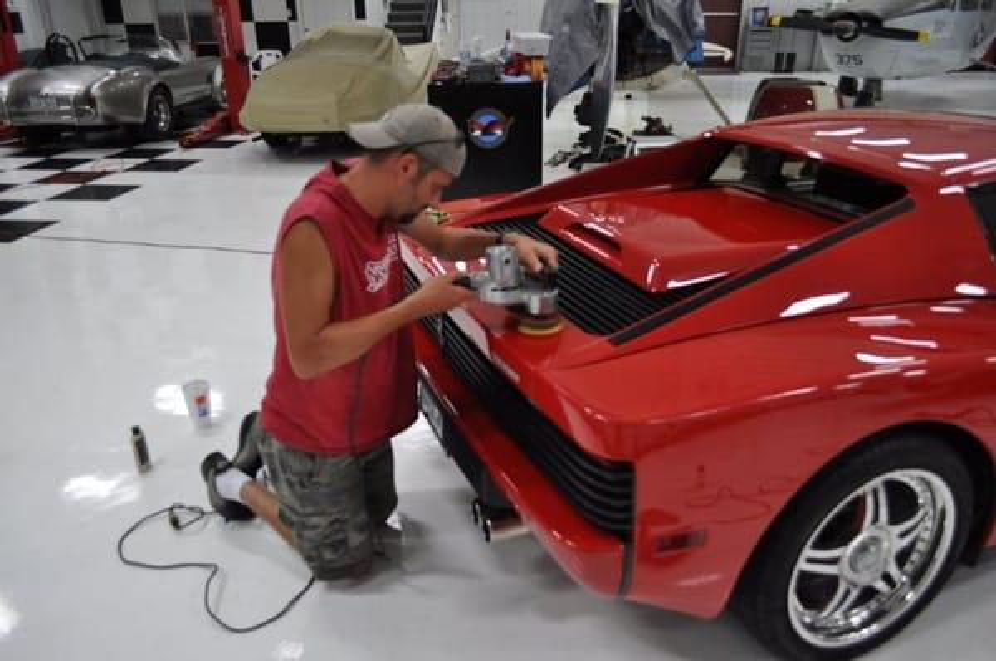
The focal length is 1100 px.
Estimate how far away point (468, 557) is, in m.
2.958
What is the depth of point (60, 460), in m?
3.446
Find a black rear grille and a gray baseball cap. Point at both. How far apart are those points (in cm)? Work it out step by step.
Black rear grille: pixel (538, 435), depth ≈ 245.2 cm
Gray baseball cap: pixel (415, 135), depth ≈ 240.4 cm
Gap across the image ≈ 71.5 cm
Depth gap = 245.2 - 240.4 = 4.8 cm
Total distance = sqrt(gap across the image^2 + depth gap^2) = sqrt(71.5^2 + 4.8^2) = 71.7 cm
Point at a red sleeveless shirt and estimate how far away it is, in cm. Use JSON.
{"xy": [357, 293], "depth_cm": 257.0}
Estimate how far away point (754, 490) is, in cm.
222.5
